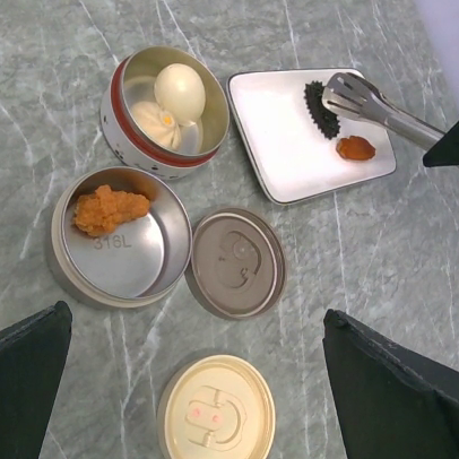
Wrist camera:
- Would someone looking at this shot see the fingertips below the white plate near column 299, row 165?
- Yes.
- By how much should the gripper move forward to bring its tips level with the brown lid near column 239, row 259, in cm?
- 21.7 cm.
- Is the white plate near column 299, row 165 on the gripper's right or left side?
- Right.
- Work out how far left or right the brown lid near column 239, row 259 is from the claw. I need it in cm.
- Right 3.0 cm.
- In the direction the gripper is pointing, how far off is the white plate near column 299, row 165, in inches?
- 13.8 in.
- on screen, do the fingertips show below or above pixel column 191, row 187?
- Below.
